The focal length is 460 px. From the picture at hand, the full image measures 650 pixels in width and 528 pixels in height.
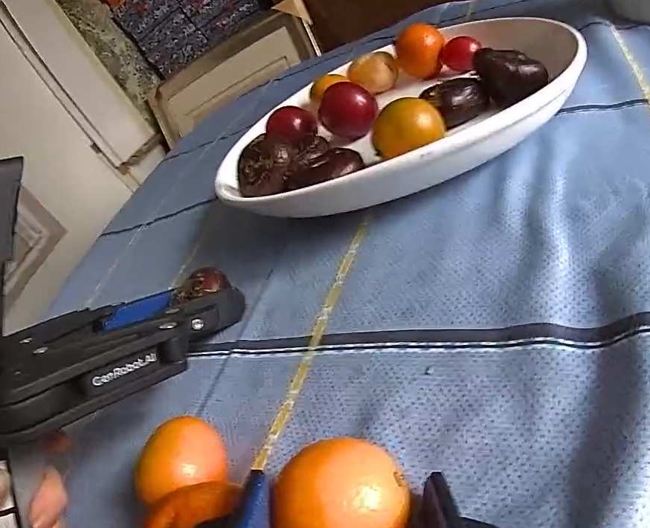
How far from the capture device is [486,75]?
23.7cm

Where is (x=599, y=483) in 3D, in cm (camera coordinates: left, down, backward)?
(-7.0, 5.2, -9.1)

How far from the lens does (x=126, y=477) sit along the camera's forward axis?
19.2cm

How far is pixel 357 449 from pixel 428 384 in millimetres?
46

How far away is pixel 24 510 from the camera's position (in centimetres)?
14.6

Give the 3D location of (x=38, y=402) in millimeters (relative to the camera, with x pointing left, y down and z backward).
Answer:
(98, 41, -128)

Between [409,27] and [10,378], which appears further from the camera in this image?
[409,27]

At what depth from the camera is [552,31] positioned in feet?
0.83

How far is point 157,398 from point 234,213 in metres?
0.17

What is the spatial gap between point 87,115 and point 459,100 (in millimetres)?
1464

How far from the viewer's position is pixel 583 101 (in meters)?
0.23

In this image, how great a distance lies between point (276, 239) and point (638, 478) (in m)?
0.23

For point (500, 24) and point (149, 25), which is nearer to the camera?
point (500, 24)

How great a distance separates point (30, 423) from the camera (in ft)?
0.41

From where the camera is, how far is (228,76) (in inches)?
51.74

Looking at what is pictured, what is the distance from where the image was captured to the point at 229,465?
0.539ft

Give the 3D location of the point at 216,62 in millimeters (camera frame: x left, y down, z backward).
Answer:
(337, -646, -1312)

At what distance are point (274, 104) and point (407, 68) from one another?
0.886 ft

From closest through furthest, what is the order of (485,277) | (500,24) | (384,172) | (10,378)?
(10,378)
(485,277)
(384,172)
(500,24)

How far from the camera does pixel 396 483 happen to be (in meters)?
0.10

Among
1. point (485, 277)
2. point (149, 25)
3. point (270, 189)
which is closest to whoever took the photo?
point (485, 277)

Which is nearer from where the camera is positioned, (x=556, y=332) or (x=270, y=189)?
(x=556, y=332)

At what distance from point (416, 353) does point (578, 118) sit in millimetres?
170
